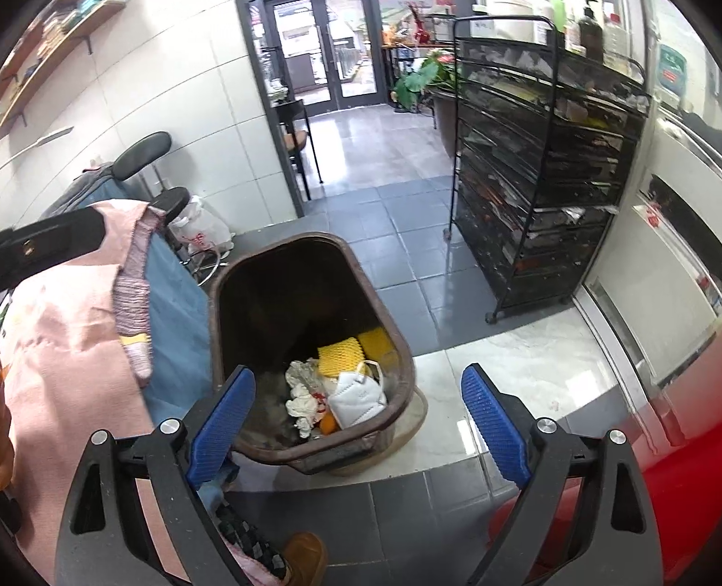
Question: Distance of the surface at x=458, y=85 from the lens? Use cm.
Answer: 67.7

Question: Work out how far the surface at x=554, y=187 is from the camera's viewpoint. Use cm.
Answer: 48.8

Question: Depth reading at the surface at x=493, y=419? Use cm.
Answer: 8.2

Question: How much more distant from the viewpoint is the surface at x=353, y=56 than the surface at x=472, y=476? Use cm.
Answer: 243.2

Question: From the camera, how far is the surface at x=423, y=118? Use cm.
Answer: 281.4

